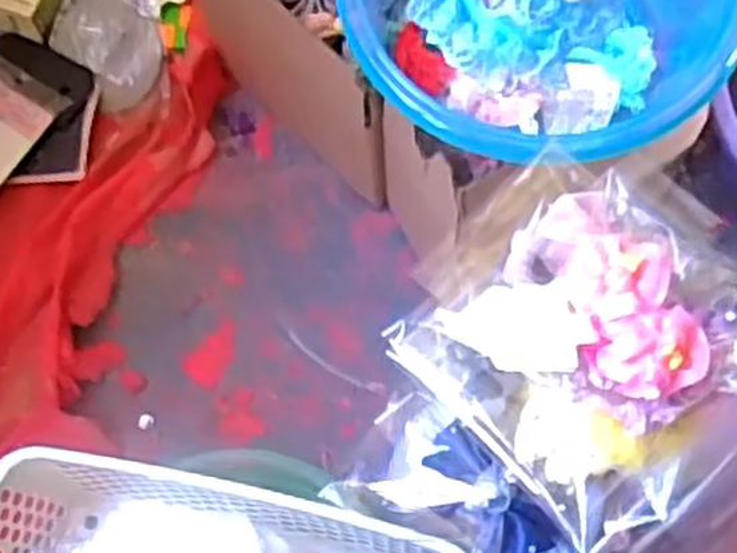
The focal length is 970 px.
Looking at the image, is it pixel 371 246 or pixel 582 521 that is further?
pixel 371 246

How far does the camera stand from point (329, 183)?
0.800m

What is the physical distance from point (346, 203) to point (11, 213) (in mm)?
273

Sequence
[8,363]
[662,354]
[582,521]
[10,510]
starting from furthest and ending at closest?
1. [8,363]
2. [10,510]
3. [582,521]
4. [662,354]

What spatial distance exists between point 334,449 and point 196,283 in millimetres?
176

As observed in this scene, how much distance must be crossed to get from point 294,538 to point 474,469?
0.187 metres

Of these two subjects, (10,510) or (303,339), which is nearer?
(10,510)

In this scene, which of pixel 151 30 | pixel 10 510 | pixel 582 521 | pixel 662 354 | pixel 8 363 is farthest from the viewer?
pixel 151 30

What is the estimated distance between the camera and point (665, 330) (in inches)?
16.87

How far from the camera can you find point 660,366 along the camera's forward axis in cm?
41.8

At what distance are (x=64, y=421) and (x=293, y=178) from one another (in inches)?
10.48

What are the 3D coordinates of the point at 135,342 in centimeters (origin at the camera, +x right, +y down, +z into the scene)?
(-18.3, 5.3, 76.5)

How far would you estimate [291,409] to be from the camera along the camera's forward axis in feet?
2.426

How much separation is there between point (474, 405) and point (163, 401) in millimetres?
338

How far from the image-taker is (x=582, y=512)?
460mm

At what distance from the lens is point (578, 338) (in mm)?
438

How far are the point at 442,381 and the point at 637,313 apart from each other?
0.351 ft

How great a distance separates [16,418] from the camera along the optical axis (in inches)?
29.02

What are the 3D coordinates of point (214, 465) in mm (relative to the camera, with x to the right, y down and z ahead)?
(-104, 127, 645)

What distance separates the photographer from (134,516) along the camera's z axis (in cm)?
64.7

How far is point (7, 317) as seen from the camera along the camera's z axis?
0.764 meters

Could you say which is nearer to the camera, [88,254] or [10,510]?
[10,510]

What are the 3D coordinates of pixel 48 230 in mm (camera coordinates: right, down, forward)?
(-256, -36, 786)
